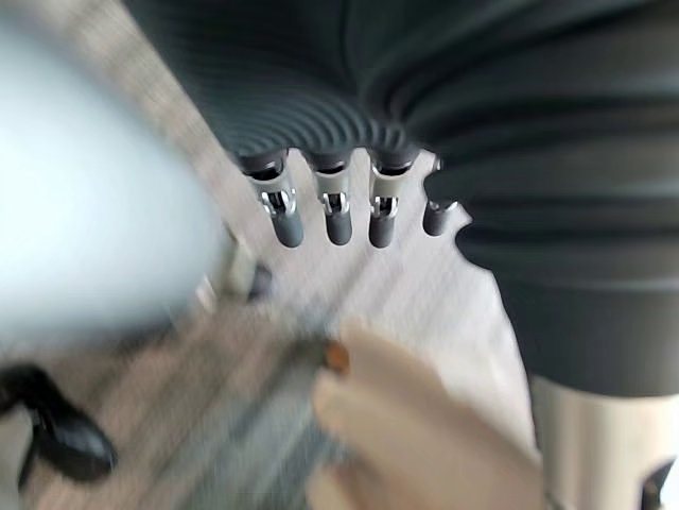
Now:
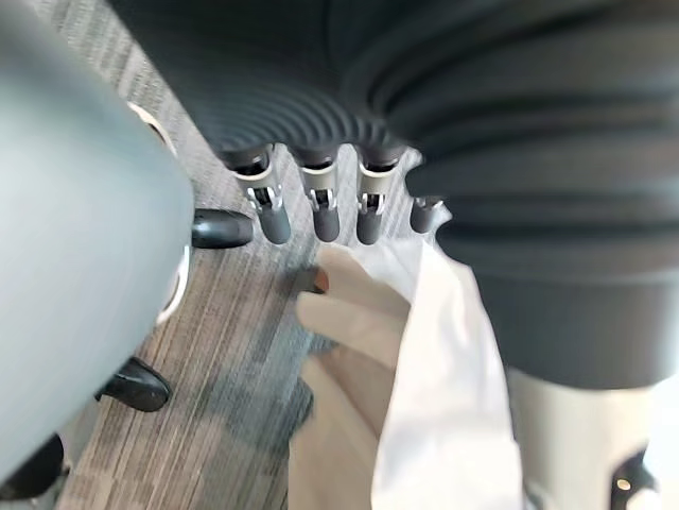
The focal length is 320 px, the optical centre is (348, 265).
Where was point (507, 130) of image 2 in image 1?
on the gripper
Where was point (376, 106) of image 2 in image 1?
on the gripper
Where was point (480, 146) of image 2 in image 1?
on the gripper
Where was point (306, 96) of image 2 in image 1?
on the gripper
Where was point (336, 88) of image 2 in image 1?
on the gripper
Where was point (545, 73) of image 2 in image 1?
on the gripper
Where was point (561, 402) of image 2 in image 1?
on the gripper
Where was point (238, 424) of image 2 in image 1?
out of view
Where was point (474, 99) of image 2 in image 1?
on the gripper
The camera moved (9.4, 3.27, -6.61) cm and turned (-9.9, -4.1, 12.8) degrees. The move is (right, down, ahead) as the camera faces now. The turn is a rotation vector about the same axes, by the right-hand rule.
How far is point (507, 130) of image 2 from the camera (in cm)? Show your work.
Same point in image 1: it moves with the camera, so can't triangulate
Estimated depth: about 5.1 cm
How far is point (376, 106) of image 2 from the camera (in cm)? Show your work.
Same point in image 1: it moves with the camera, so can't triangulate
Estimated depth: about 6.6 cm
